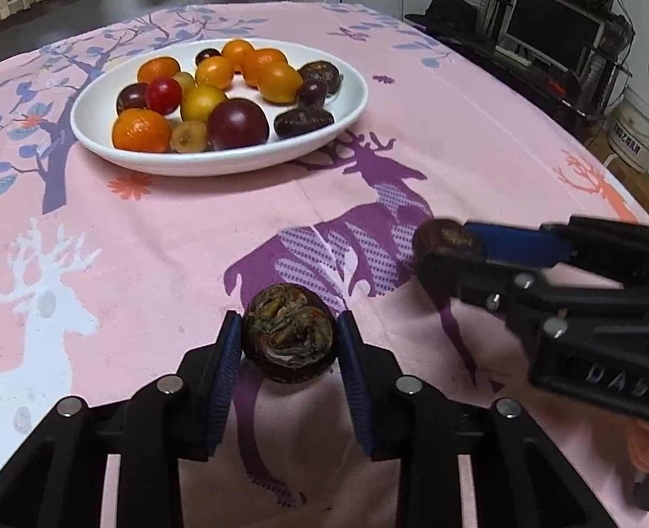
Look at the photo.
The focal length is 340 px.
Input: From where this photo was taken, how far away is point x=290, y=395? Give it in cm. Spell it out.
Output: fourteen centimetres
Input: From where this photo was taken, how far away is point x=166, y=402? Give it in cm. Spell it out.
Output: seven centimetres
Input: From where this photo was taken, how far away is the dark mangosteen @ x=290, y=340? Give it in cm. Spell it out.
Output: eleven centimetres
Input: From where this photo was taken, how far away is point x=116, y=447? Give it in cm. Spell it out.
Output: six centimetres
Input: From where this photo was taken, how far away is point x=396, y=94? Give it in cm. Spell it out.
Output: thirty-three centimetres
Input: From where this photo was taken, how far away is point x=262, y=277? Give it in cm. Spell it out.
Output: seventeen centimetres
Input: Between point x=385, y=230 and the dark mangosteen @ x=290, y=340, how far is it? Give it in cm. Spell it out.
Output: eleven centimetres
